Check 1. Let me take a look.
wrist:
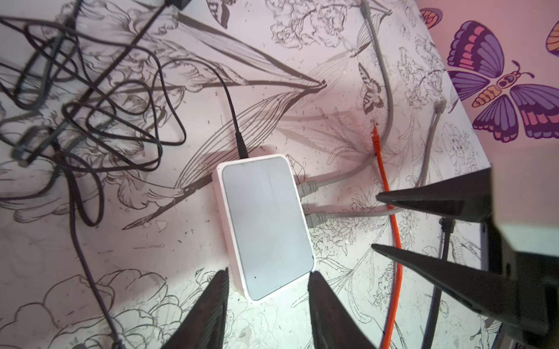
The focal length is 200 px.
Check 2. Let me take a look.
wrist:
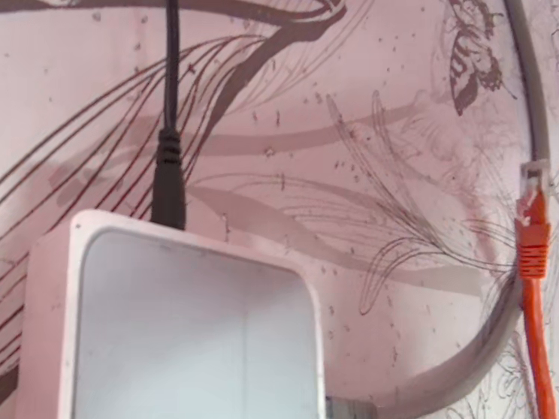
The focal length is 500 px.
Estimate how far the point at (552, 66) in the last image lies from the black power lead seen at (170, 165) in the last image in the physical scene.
About 30 centimeters
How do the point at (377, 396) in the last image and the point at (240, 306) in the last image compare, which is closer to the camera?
The point at (240, 306) in the last image
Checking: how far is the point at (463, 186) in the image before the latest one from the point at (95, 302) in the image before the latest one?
About 26 centimeters
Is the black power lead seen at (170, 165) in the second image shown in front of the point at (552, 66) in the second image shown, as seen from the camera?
Yes
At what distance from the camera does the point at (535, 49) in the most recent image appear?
About 36 centimeters
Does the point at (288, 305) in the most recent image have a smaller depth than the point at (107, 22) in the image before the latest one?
Yes
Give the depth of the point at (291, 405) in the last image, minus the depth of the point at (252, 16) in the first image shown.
-13 centimeters
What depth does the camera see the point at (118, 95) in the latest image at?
About 13 centimeters
